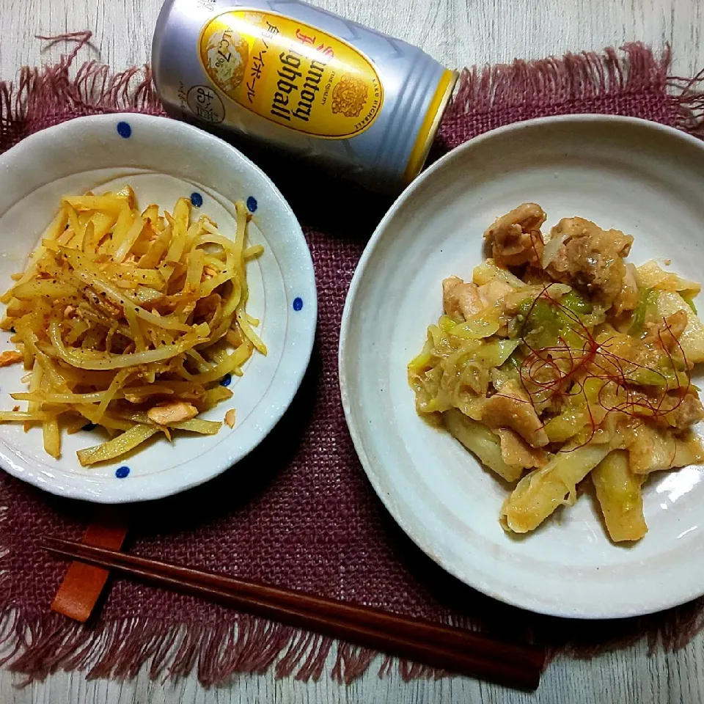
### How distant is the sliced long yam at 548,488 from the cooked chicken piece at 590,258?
Around 9.8 centimetres

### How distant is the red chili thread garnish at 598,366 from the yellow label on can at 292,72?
Around 17.9 centimetres

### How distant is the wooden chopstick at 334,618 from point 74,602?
Around 11.7 centimetres

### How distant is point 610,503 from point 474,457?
Around 6.1 centimetres

